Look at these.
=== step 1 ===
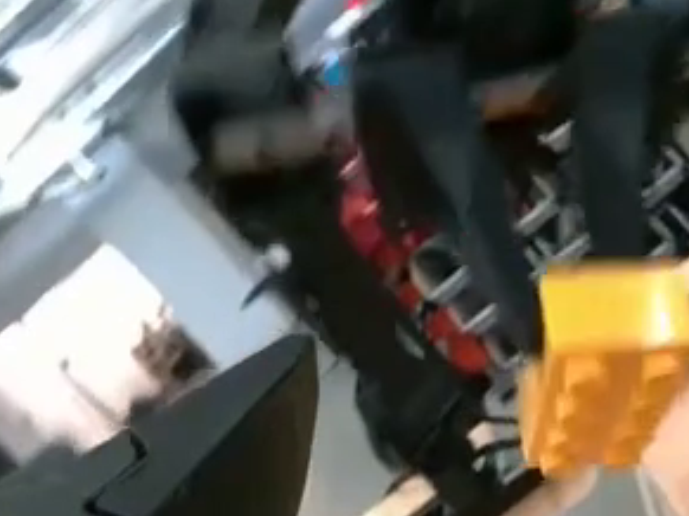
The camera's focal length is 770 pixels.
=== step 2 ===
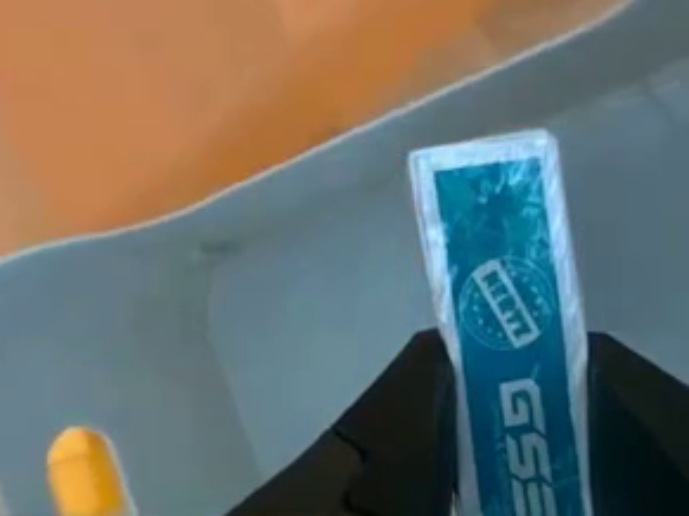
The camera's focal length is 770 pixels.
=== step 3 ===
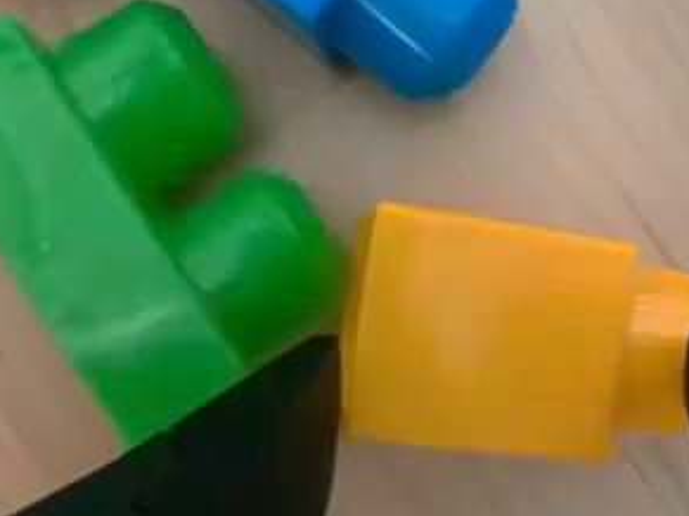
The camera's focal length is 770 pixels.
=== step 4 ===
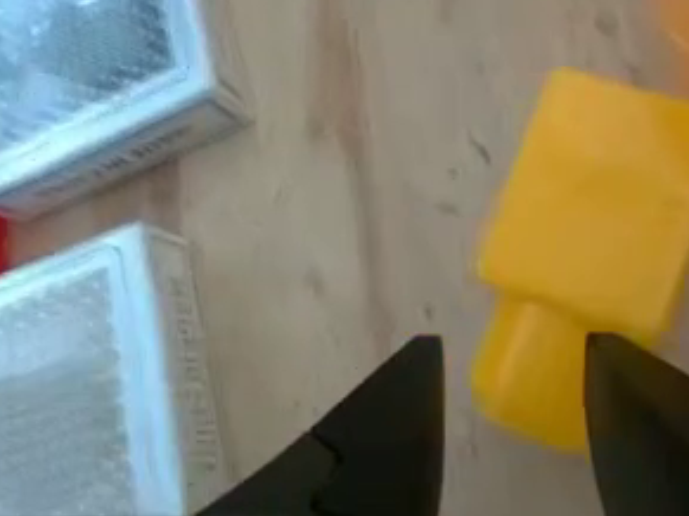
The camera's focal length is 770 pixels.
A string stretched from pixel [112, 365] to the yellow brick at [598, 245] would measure 0.1m.
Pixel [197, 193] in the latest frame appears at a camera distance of 0.2m.
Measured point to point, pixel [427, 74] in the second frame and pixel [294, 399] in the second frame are 0.1m apart.
